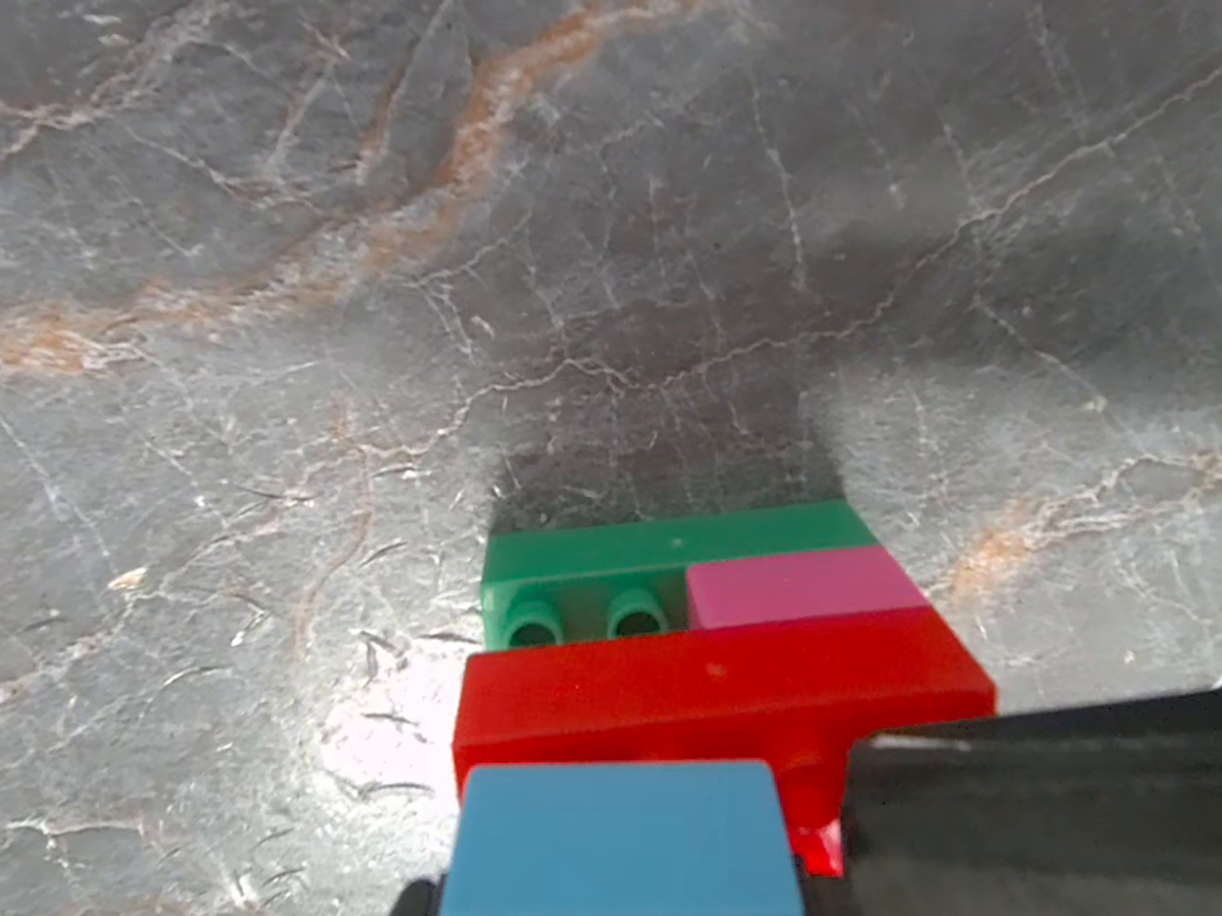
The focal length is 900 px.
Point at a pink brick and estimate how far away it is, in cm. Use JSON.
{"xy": [845, 578], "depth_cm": 13.7}
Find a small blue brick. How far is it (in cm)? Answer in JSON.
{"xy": [621, 908], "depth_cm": 8.0}
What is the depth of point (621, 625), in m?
0.142
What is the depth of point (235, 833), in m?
0.166
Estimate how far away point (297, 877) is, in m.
0.170
